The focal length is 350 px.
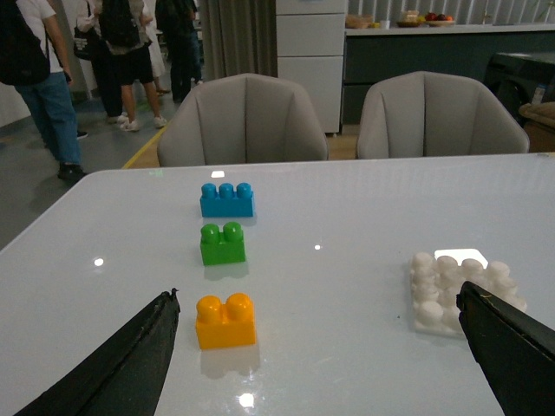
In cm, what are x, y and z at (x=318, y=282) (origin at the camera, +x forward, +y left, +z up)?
(48.3, -5.7, -9.7)

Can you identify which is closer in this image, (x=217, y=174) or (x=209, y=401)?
(x=209, y=401)

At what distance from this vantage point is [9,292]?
492mm

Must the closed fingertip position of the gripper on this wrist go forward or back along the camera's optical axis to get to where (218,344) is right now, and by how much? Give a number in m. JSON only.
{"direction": "forward", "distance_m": 0.282}

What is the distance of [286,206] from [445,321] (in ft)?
1.169

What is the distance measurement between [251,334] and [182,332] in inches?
3.54

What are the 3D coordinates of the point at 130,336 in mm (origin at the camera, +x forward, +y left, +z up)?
(79, 34, -28)

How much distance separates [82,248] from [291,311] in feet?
1.246

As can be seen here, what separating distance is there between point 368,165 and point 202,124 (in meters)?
0.508

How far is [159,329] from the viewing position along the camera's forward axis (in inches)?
3.38

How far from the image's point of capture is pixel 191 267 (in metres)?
0.520

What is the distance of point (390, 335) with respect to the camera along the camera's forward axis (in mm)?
400

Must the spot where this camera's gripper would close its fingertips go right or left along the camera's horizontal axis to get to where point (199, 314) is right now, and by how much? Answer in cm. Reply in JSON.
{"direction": "left", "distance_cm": 9.3}

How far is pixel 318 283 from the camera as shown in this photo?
48.2 cm

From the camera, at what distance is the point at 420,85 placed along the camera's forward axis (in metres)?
1.058

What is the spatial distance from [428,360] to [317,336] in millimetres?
121

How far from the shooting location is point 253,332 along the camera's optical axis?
0.382m

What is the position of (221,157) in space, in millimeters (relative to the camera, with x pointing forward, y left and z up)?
(1070, 174, 173)

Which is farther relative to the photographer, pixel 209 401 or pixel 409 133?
pixel 409 133

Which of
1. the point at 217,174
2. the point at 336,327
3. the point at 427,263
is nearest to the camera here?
the point at 336,327

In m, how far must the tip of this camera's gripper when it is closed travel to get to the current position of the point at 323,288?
0.385

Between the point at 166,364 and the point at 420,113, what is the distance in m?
1.123

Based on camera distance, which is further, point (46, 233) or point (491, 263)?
point (46, 233)

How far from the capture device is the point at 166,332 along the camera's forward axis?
9.1 cm

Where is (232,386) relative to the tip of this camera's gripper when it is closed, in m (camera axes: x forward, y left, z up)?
(0.250, 0.055, -0.155)

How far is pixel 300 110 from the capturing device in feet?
3.257

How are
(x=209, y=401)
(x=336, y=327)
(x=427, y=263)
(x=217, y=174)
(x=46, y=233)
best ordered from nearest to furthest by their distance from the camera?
(x=209, y=401)
(x=336, y=327)
(x=427, y=263)
(x=46, y=233)
(x=217, y=174)
